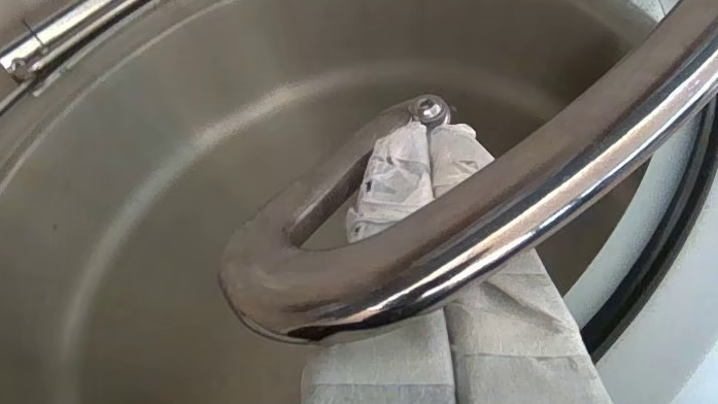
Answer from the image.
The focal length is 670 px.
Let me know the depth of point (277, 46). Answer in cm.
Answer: 35.8
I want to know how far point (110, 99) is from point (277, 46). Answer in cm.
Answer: 9.2
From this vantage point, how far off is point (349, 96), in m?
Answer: 0.352
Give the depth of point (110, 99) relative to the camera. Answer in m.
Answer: 0.354
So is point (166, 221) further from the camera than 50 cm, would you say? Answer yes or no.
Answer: no
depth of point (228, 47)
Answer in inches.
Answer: 14.3
